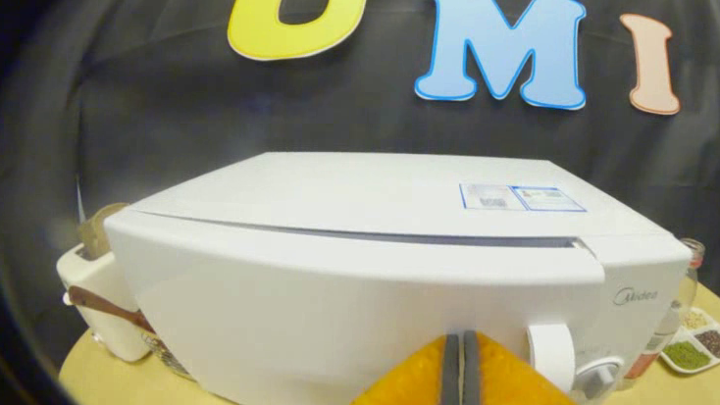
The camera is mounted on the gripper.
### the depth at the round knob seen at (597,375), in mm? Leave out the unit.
145

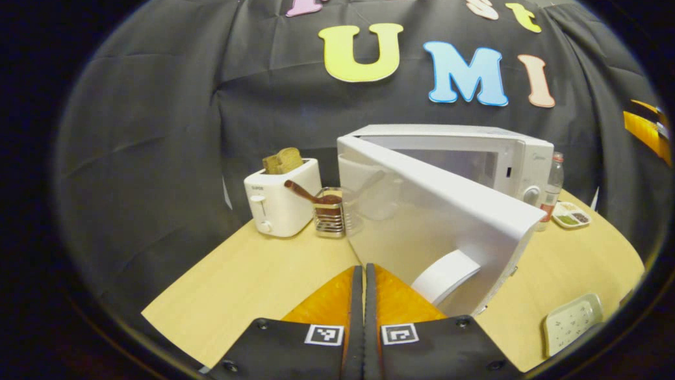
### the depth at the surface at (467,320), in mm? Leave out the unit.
59

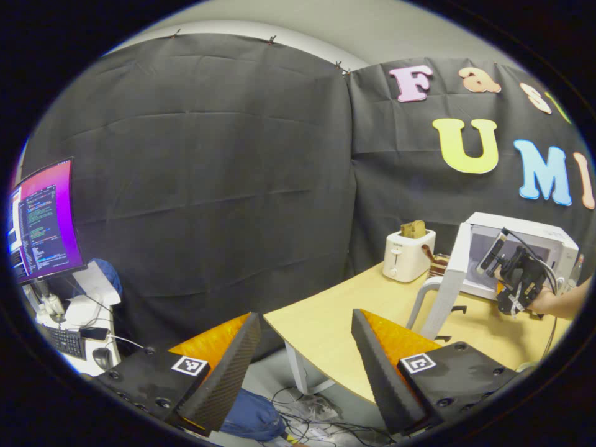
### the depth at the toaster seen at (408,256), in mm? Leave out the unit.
592

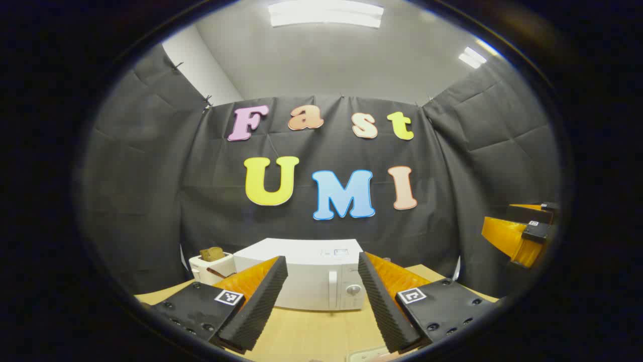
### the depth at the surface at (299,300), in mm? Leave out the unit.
401

